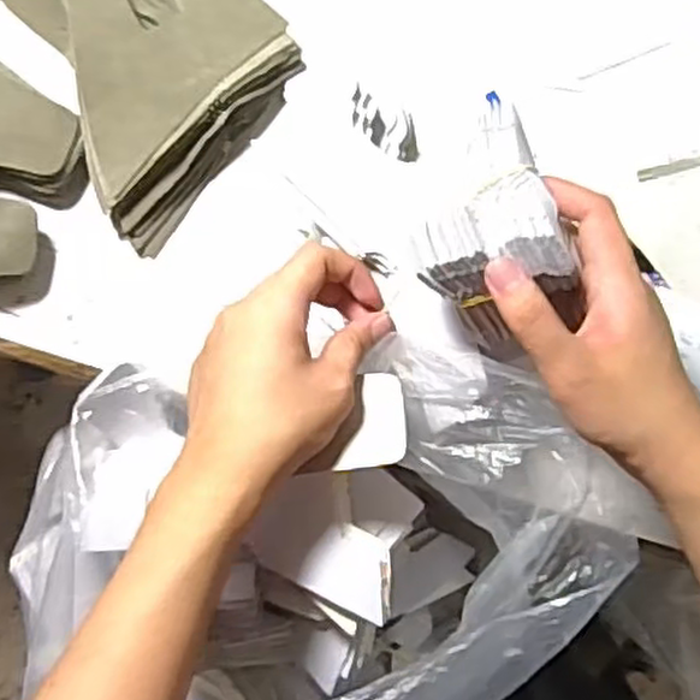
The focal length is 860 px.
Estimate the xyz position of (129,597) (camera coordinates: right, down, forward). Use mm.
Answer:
(-94, 106, 381)

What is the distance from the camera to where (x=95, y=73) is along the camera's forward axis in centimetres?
52.1

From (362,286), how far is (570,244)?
11.7cm

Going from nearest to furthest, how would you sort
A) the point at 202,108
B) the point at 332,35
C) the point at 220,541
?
1. the point at 220,541
2. the point at 202,108
3. the point at 332,35

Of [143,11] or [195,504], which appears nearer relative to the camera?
[195,504]

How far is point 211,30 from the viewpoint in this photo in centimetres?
52.3

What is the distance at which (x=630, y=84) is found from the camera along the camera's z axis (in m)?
0.58

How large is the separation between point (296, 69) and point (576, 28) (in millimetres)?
201

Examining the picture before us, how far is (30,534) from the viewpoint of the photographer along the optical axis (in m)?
0.56

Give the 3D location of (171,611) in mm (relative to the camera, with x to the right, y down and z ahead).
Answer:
(-75, 111, 375)

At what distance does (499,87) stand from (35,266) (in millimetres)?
323

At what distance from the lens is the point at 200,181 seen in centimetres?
54.7

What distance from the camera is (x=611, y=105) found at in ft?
1.89

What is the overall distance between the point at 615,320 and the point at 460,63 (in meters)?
0.27

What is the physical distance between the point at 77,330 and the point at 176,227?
0.09 metres

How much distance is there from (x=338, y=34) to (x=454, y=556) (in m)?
0.36

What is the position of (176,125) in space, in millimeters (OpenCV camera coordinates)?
(-104, -135, 518)

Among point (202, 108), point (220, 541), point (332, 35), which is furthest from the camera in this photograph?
point (332, 35)

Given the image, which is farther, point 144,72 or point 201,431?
point 144,72

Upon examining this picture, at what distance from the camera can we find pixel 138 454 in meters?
0.52

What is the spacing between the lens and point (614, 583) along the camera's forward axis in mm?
448

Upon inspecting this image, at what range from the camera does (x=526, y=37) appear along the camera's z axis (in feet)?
1.91

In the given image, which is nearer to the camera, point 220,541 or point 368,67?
point 220,541
